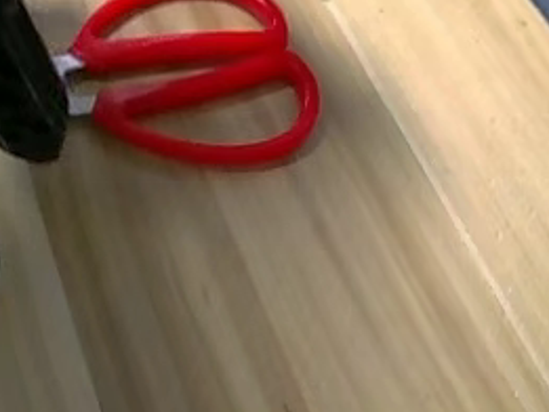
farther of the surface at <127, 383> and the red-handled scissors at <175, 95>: red-handled scissors at <175, 95>
